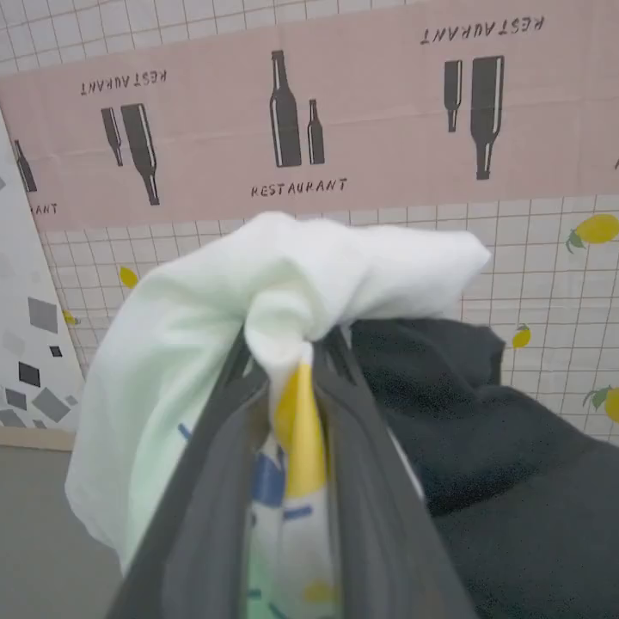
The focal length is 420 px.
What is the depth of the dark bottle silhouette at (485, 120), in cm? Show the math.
Physical size ≈ 18.4 cm
Edges: (483, 179), (488, 57)
Apparent size = √((488 - 483)² + (179 - 57)²) = 122 px
Distance = focal length · physical size / apparent size = 420 · 18.4 / 122 = 63.3 cm
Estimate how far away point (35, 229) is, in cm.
90.7
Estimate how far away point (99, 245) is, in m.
0.897
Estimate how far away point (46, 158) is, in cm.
83.6
